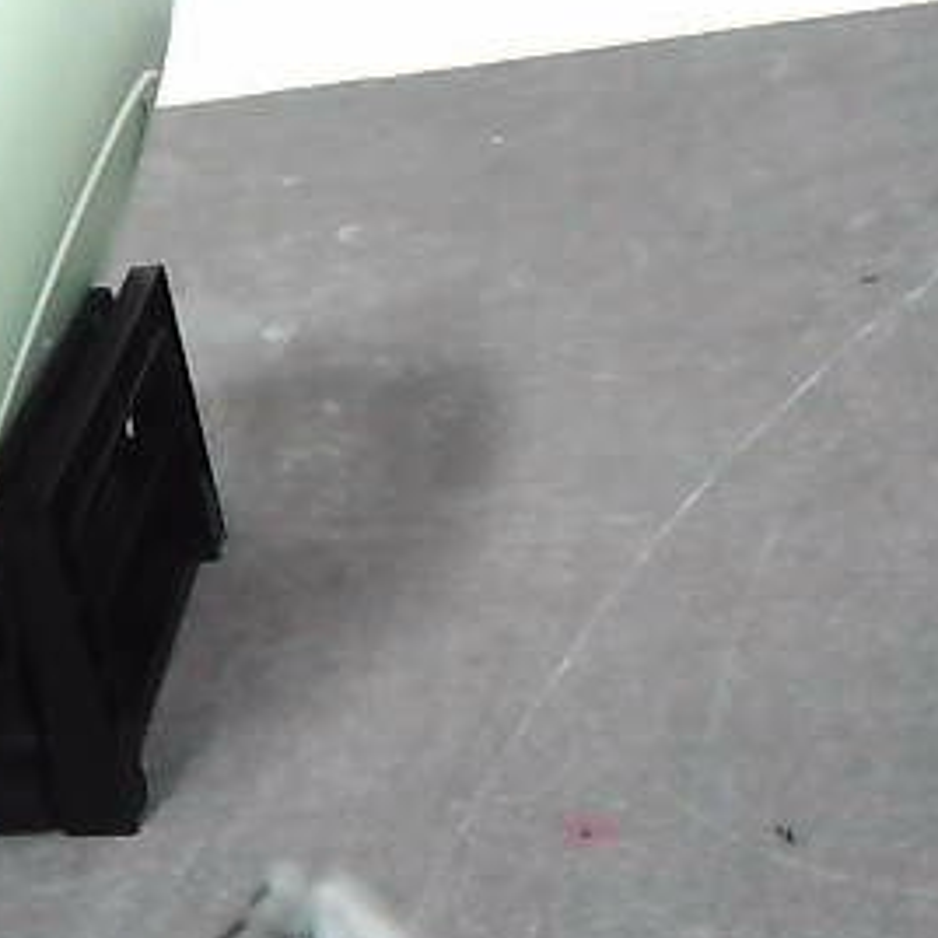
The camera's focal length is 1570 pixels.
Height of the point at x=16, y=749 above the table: 2.1 centimetres.
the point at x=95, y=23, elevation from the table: 15.2 centimetres.
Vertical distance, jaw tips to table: 11.8 centimetres.
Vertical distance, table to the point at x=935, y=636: 0.0 centimetres.
